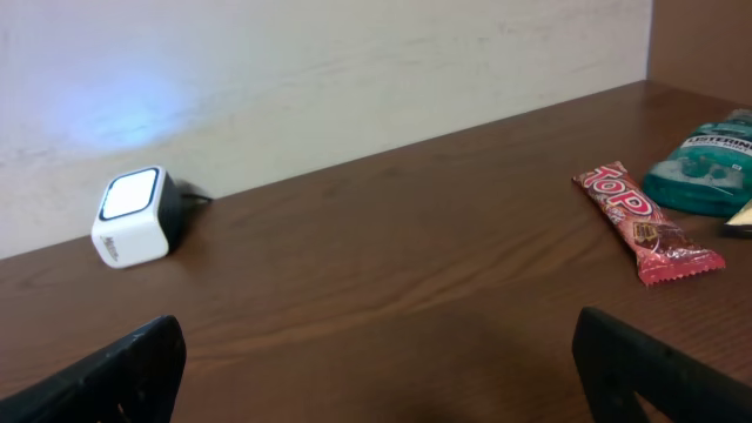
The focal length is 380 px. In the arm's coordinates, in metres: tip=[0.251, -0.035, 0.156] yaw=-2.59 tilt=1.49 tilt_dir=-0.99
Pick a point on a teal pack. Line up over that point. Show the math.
Teal pack: at (711, 162)
Where the gripper would land: below the picture
Error right in the picture ≈ 0.283 m
Error up in the picture ≈ 0.258 m
Picture right, in the arm's axes = (cos(yaw), sin(yaw)) = (cos(-2.59), sin(-2.59)) = (-0.852, -0.524)
Picture up, in the arm's axes = (-sin(yaw), cos(yaw)) = (0.524, -0.852)
Move = error right · picture right + error up · picture up = 0.283 · (-0.852, -0.524) + 0.258 · (0.524, -0.852) = (-0.106, -0.368) m
Goal = tip + move = (0.251, -0.035) + (-0.106, -0.368) = (0.145, -0.403) m
Distance to move = √((-0.106)² + (-0.368)²) = 0.383 m
Lined up to begin with (within 0.02 m)? 0.383 ≥ 0.02, so no
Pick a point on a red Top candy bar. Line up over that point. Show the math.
Red Top candy bar: at (646, 221)
Where the gripper would land: below the picture
Error right in the picture ≈ 0.204 m
Error up in the picture ≈ 0.215 m
Picture right, in the arm's axes = (cos(yaw), sin(yaw)) = (cos(-2.59), sin(-2.59)) = (-0.852, -0.524)
Picture up, in the arm's axes = (-sin(yaw), cos(yaw)) = (0.524, -0.852)
Move = error right · picture right + error up · picture up = 0.204 · (-0.852, -0.524) + 0.215 · (0.524, -0.852) = (-0.061, -0.290) m
Goal = tip + move = (0.251, -0.035) + (-0.061, -0.290) = (0.190, -0.325) m
Distance to move = √((-0.061)² + (-0.290)²) = 0.296 m
Lined up to begin with (within 0.02 m)? 0.296 ≥ 0.02, so no
